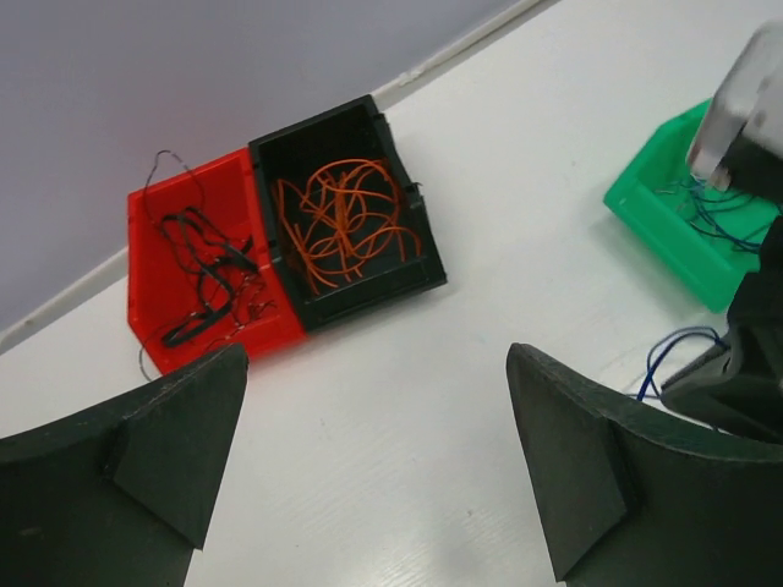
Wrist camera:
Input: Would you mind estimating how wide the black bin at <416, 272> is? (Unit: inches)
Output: 4.7 in.
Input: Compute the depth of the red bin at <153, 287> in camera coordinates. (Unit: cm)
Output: 39.2 cm.
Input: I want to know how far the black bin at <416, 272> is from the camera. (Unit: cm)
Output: 36.8 cm.
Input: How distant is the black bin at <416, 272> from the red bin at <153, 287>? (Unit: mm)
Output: 217 mm.
